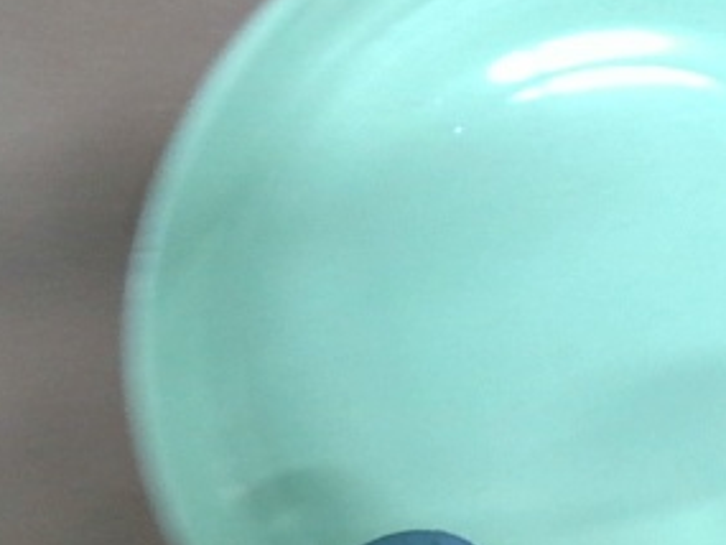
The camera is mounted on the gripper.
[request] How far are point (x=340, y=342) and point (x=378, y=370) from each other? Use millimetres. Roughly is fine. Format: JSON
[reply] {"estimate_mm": 10}
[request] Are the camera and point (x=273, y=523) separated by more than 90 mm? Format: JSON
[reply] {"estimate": true}
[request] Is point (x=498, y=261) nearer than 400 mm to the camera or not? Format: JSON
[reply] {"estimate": true}
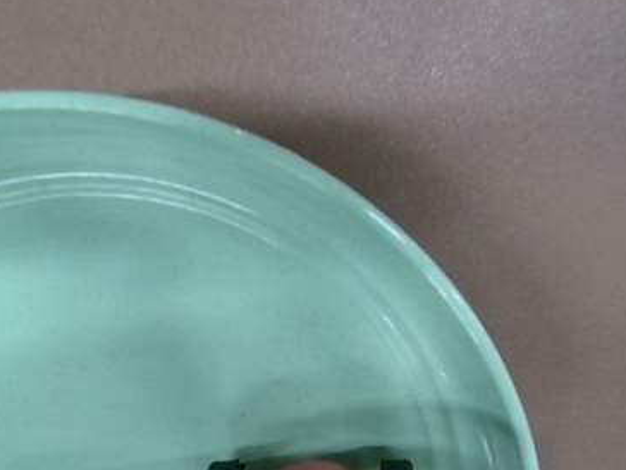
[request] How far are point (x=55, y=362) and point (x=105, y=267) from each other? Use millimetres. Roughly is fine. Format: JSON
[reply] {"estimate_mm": 26}
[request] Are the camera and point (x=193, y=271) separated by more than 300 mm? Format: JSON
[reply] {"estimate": false}
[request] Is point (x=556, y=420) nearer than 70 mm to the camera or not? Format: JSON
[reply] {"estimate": false}
